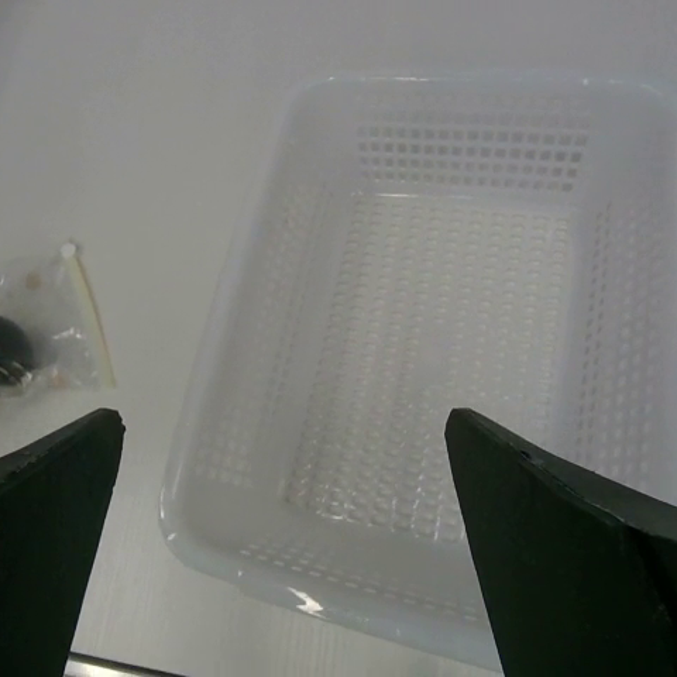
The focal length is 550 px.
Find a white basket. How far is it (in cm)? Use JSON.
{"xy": [467, 240], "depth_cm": 43.9}
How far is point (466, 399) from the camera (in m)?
0.398
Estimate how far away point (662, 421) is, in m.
0.274
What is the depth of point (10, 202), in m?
0.569
